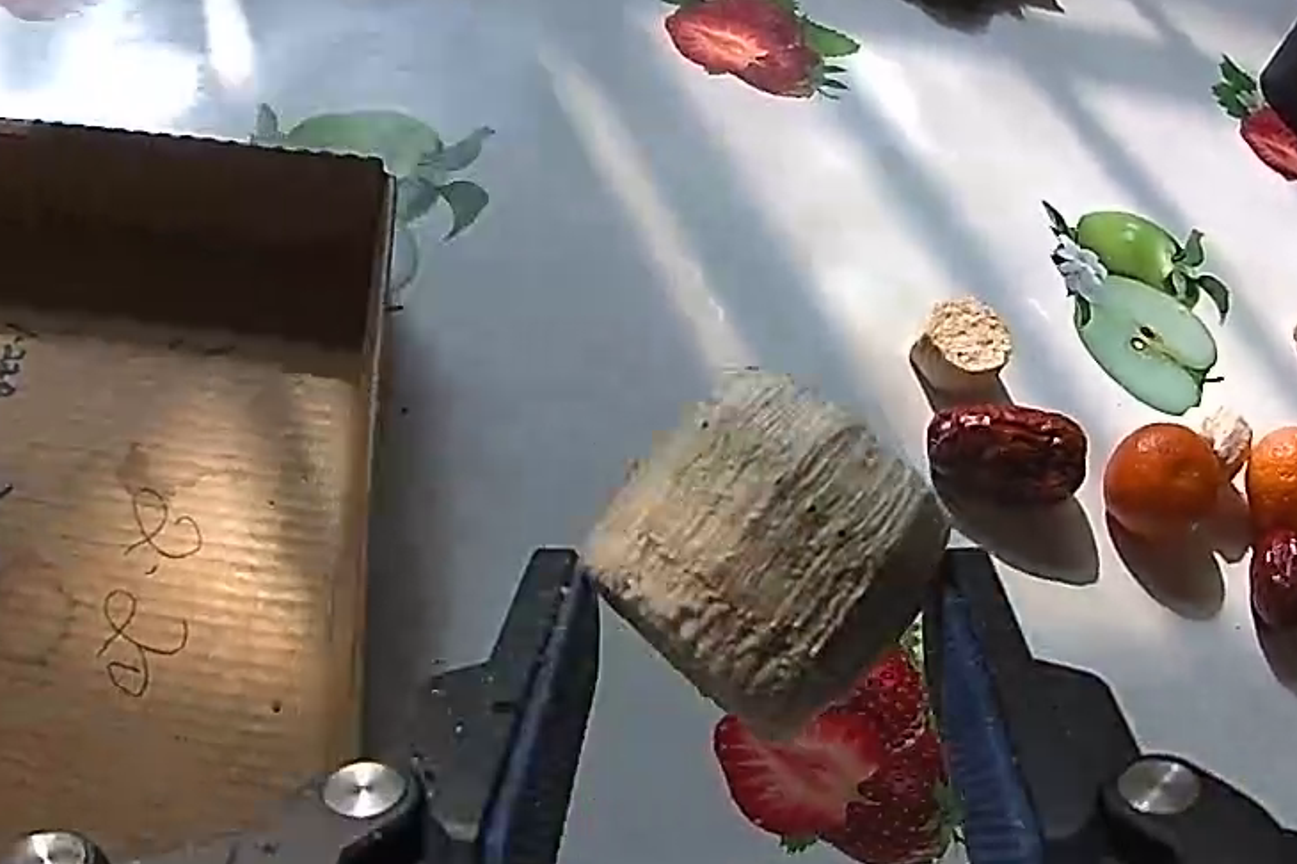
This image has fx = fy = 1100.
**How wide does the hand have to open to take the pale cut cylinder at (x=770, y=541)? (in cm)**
3.2

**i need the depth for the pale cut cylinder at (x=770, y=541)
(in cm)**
10.6

